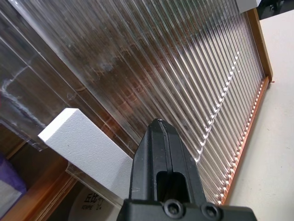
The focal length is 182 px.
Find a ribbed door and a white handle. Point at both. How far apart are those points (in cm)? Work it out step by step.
Ribbed door: at (183, 69), depth ≈ 14.2 cm
White handle: at (87, 148), depth ≈ 7.6 cm
Offset across the image ≈ 7.2 cm
Depth offset = 14.2 - 7.6 = 6.6 cm
Total distance = sqrt(offset across the image^2 + depth offset^2) = sqrt(7.2^2 + 6.6^2) = 9.8 cm
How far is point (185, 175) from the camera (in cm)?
6.8
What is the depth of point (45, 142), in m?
0.07
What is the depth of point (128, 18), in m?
0.11
